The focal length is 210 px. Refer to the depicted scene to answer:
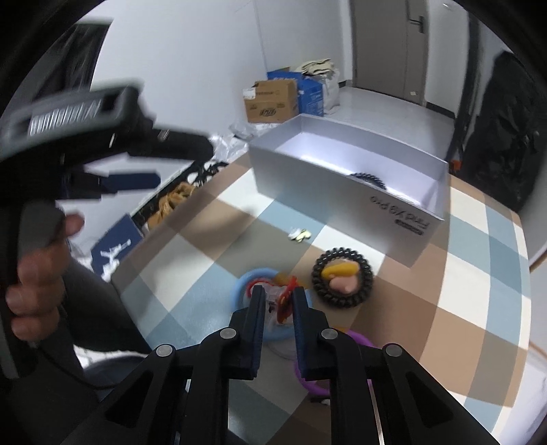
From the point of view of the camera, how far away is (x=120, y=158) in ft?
2.119

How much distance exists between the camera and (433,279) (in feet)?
0.478

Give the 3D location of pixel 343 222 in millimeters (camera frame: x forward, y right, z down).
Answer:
(178, 56, -14)

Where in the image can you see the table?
(479, 274)

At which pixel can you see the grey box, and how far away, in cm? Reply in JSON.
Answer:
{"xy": [308, 178], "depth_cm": 16.8}

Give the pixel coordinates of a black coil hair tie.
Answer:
(342, 279)

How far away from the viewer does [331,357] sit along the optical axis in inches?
2.60

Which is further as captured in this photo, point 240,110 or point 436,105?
point 436,105

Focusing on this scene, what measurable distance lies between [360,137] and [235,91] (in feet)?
3.461

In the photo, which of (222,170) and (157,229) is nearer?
(157,229)

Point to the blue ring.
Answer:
(241,284)

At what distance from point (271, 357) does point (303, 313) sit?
0.064m

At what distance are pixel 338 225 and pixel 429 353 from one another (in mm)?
136

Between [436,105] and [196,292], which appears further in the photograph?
[436,105]

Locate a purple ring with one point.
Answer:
(362, 342)

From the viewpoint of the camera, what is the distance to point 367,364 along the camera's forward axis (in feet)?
0.202

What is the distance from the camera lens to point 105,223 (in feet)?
2.291

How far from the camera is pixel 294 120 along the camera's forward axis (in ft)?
0.725

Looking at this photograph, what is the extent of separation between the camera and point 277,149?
0.225 metres

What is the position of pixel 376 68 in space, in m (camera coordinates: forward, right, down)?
(1.542, 1.048, -1.819)

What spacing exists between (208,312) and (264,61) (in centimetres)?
139.3

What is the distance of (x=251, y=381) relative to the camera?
118mm

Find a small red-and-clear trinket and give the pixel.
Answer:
[282,298]
